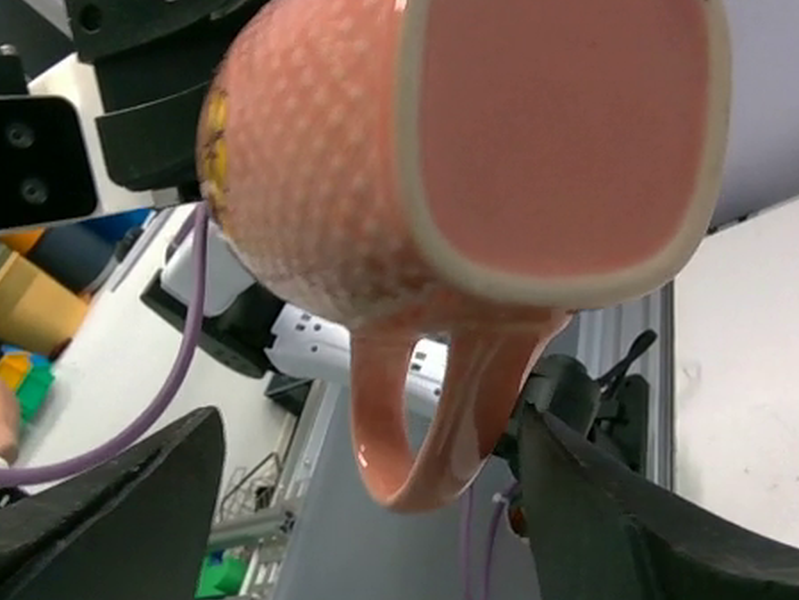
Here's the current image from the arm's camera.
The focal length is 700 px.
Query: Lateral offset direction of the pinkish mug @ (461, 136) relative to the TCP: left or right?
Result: right
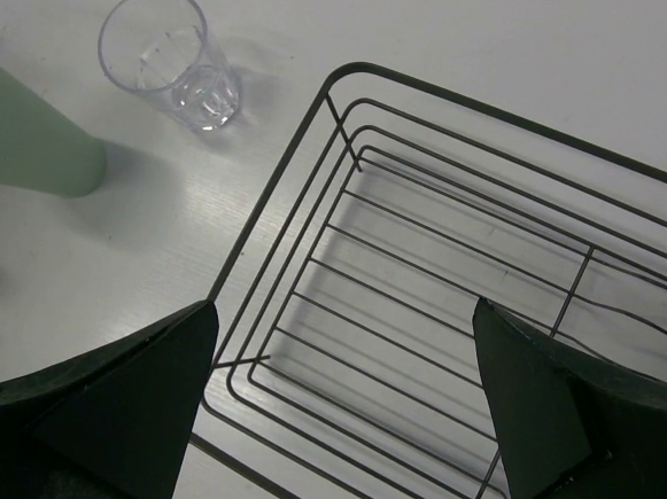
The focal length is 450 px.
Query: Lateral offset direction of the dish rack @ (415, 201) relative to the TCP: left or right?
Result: right
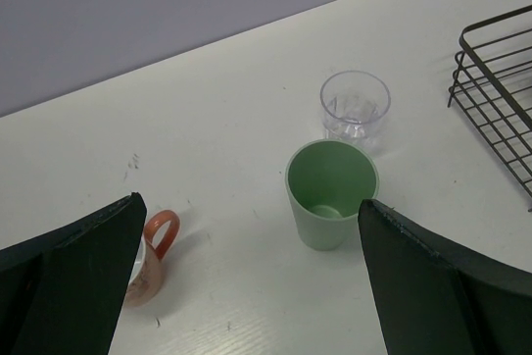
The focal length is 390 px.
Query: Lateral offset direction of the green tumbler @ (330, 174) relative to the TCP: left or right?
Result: right
